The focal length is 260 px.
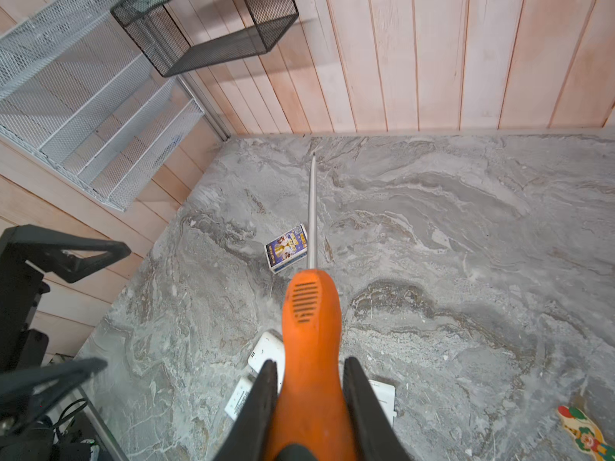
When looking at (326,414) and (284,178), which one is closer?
(326,414)

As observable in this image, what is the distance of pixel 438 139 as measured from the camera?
0.505 metres

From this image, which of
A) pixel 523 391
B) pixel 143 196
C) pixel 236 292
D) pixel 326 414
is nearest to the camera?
pixel 326 414

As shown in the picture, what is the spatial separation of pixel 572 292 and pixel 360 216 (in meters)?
0.294

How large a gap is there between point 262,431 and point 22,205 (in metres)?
0.777

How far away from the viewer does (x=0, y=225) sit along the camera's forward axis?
52.7 cm

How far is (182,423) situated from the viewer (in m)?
0.416

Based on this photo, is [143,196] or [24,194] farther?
[143,196]

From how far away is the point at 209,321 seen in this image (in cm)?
50.0

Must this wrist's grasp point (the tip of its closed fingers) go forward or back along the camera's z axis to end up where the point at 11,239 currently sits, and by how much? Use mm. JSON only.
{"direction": "forward", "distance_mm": 114}

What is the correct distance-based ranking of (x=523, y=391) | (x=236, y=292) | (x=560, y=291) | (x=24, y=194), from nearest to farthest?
(x=523, y=391) < (x=560, y=291) < (x=236, y=292) < (x=24, y=194)

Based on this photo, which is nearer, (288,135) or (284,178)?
(284,178)

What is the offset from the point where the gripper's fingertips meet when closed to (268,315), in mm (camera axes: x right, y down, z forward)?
(-67, 91, 359)

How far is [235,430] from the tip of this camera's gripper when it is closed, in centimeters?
3.5

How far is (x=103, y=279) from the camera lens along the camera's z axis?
2.266 feet

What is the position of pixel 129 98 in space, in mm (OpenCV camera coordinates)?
(-445, -311, 638)

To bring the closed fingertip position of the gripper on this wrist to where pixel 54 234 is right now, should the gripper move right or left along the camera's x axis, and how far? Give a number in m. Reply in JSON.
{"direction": "left", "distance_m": 0.218}

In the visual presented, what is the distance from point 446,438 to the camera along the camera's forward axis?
289 millimetres

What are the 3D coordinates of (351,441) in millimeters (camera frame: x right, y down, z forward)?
(12, 51, 68)

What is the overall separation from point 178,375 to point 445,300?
0.461m

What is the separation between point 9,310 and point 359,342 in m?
0.368

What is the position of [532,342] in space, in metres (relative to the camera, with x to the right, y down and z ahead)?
(0.260, 0.121, 0.301)

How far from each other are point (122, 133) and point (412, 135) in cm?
65.3

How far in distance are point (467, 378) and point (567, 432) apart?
86mm

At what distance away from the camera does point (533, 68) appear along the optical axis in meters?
0.397

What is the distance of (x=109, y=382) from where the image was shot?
0.520 m

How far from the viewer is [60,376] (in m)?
0.171
